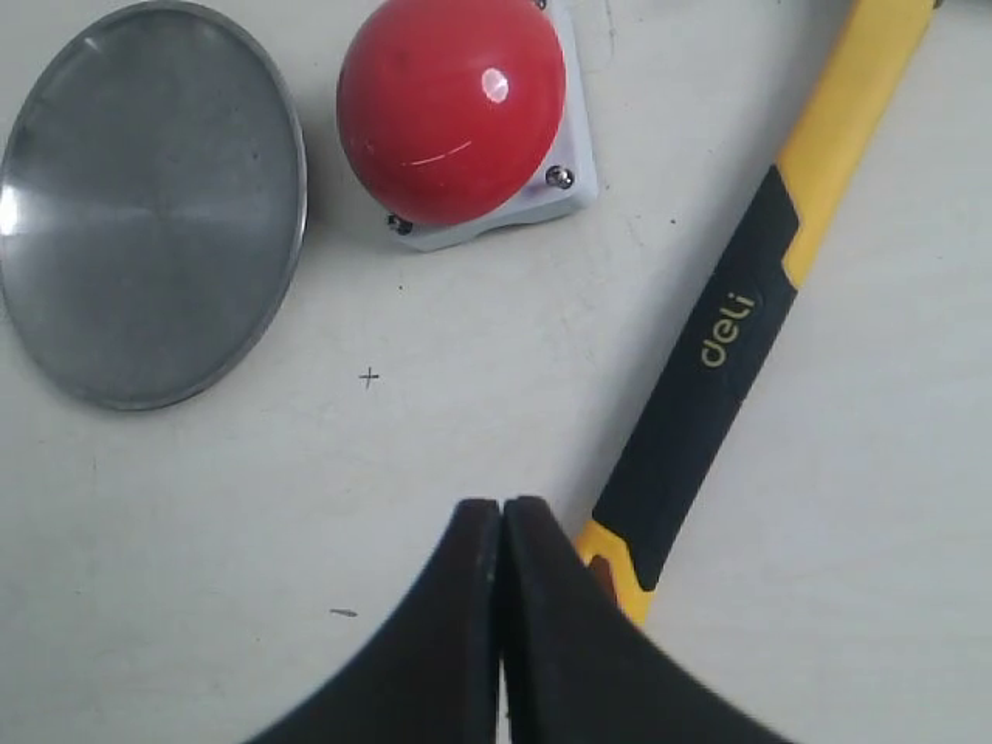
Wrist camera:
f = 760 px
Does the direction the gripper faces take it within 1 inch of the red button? no
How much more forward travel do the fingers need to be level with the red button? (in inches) ~6.6 inches
